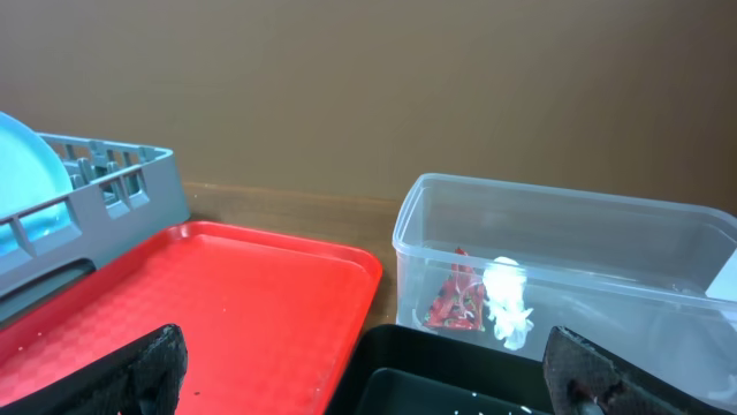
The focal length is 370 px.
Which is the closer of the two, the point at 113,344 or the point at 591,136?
The point at 113,344.
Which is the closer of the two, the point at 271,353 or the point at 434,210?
The point at 271,353.
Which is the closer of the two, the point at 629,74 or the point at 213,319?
The point at 213,319.
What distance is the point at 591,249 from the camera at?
42.0 cm.
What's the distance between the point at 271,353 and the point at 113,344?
14.3 cm.
